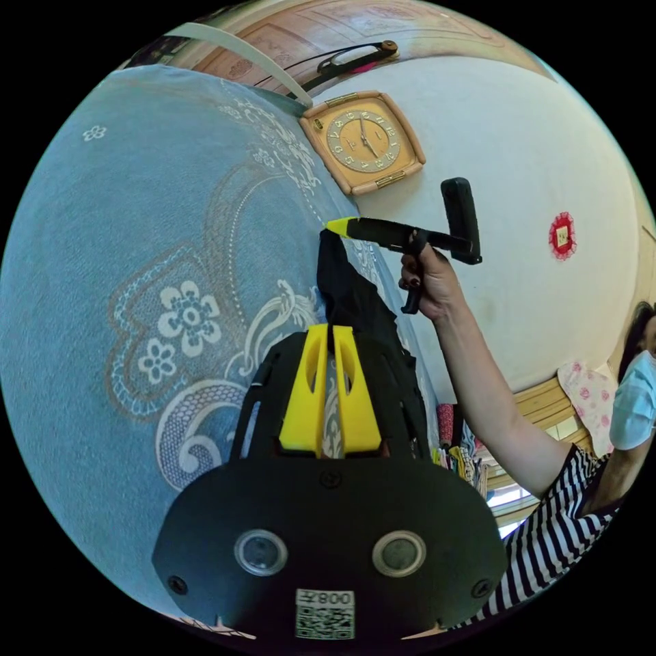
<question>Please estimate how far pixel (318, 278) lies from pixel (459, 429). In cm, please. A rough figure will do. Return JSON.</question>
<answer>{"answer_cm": 155}</answer>
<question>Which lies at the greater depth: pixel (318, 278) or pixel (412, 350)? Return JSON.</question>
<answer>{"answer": "pixel (412, 350)"}</answer>
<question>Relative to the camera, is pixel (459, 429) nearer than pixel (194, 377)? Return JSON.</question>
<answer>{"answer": false}</answer>
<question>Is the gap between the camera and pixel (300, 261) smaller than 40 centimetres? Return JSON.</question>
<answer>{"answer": true}</answer>
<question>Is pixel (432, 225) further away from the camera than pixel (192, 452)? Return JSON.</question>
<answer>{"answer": true}</answer>
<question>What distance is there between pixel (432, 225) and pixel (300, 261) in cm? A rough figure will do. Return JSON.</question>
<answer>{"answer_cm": 81}</answer>
